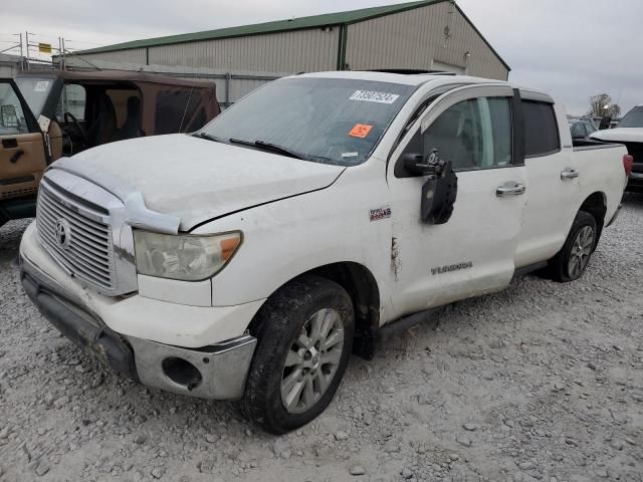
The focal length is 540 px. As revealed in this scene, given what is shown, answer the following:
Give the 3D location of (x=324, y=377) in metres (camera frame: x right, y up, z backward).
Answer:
(0.01, -0.74, -2.94)

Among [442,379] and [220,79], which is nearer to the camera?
[442,379]

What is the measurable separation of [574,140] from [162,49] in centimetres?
2885

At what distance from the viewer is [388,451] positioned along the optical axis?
9.11 feet

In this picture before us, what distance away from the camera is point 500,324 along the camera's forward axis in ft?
14.5

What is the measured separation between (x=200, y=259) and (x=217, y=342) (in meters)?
0.37

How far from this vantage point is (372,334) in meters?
3.19

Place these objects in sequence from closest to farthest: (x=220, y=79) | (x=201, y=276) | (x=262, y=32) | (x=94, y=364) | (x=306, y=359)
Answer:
(x=201, y=276) → (x=306, y=359) → (x=94, y=364) → (x=220, y=79) → (x=262, y=32)

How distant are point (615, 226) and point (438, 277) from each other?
6.54 metres

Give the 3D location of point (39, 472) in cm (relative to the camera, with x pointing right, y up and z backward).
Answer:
(-127, -105, -246)

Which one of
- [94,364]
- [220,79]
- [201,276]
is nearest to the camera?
[201,276]

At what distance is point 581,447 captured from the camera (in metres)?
2.89

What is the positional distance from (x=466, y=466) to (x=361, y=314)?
966 mm

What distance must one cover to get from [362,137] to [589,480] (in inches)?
84.0

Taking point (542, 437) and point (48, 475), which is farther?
point (542, 437)

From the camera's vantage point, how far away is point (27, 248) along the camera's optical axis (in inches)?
125

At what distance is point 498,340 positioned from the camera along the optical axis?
4.12 m

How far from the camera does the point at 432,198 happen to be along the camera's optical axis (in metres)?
3.11

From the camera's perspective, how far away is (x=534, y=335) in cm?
426

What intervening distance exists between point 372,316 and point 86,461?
163 centimetres

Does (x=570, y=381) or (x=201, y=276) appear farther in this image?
(x=570, y=381)

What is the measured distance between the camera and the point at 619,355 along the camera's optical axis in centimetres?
400

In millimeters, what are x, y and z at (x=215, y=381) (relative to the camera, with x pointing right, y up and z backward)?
(-469, -620, -2402)
